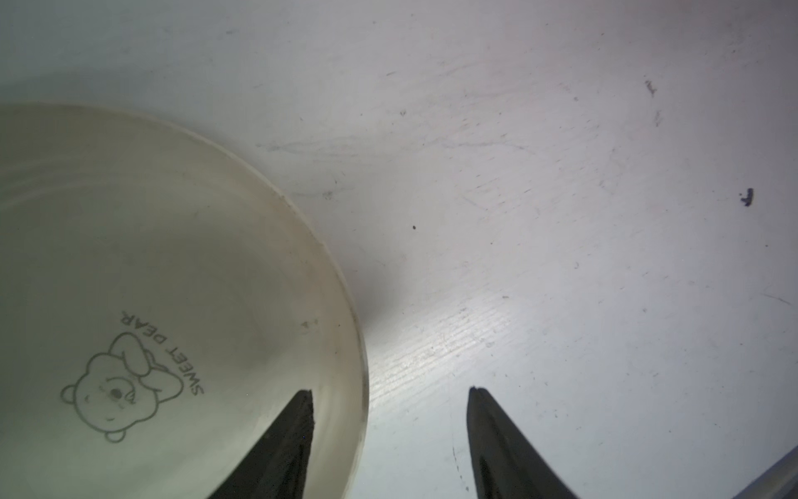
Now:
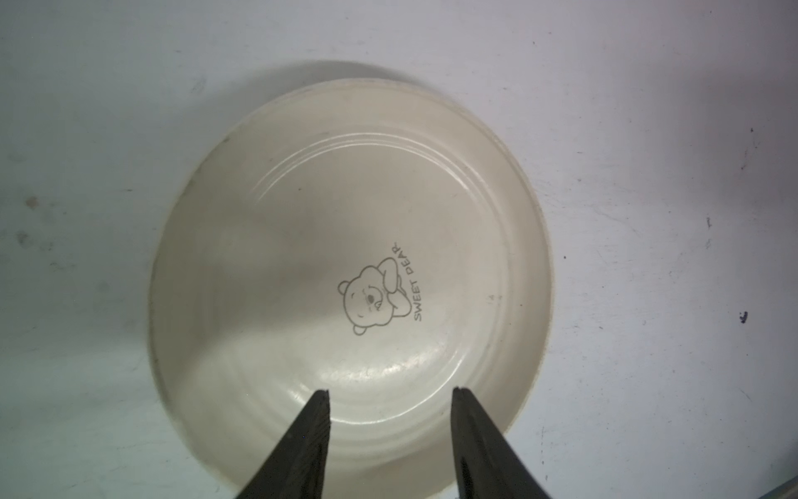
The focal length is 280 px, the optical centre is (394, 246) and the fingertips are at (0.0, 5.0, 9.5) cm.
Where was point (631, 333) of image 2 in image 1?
[559, 286]
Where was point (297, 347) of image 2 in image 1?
[34, 485]
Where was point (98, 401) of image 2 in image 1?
out of view
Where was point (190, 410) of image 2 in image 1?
out of view
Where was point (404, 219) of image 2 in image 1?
[125, 276]
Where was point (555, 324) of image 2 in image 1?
[427, 318]
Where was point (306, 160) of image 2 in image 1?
out of view
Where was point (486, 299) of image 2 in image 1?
[298, 329]
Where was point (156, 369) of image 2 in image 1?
out of view
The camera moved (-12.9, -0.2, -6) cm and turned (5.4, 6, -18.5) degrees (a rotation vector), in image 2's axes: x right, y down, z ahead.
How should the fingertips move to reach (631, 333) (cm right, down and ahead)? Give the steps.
In image 1: (559, 286)
Lens distortion: small
With the camera's turn undone = (559, 286) rotated by (-5.4, -6, 18.5) degrees = (501, 355)
Parallax in x = 501 - 631 = -130 px
Pixels from centre = 501 - 394 = 107 px
Depth = (focal length × move right - pixels from centre × move ahead) / parallax = (280 × (-12.9) - 107 × (-6)) / (-130) = (-3612 - (-642)) / (-130) = -2970 / (-130) = 22.8 cm
Right of the camera ≈ 19.4 cm
Down from the camera ≈ 6.7 cm
From the fingertips = (right, down, depth) - fingertips = (19.4, 6.7, 22.8) - (0.0, 5.0, 9.5) = (19.4, 1.7, 13.3) cm
If I closed now, would that point be between the fingertips? no
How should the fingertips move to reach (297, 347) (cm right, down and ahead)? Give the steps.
In image 1: (34, 485)
Lens distortion: small
With the camera's turn undone = (34, 485) rotated by (-5.4, -6, 18.5) degrees = (-176, 413)
Parallax in x = -176 - 297 = -473 px
Pixels from centre = -176 - 394 = -570 px
Depth = (focal length × move right - pixels from centre × move ahead) / parallax = (280 × (-12.9) - (-570) × (-6)) / (-473) = (-3612 - 3420) / (-473) = -7032 / (-473) = 14.9 cm
Right of the camera ≈ -5.1 cm
Down from the camera ≈ 5.0 cm
From the fingertips = (right, down, depth) - fingertips = (-5.1, 5.0, 14.9) - (0.0, 5.0, 9.5) = (-5.1, 0.0, 5.4) cm
If I closed now, would that point be between the fingertips? no
